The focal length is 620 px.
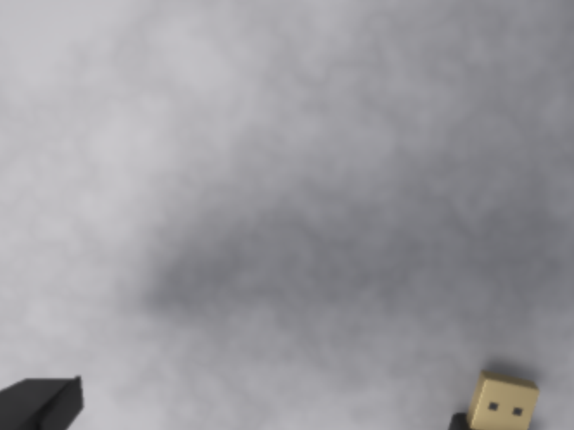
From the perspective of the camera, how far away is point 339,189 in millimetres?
127

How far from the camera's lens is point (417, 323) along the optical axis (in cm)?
13.2

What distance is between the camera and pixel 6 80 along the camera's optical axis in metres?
0.13

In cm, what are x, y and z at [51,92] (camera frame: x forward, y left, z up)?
(12.8, 4.6, 2.4)

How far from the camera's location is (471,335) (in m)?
0.13

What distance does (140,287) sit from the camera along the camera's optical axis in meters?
0.14

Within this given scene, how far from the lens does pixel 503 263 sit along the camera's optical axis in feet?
0.42

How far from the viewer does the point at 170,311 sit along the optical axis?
136mm

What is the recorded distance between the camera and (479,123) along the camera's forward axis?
122 millimetres

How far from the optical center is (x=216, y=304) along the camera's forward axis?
0.14m
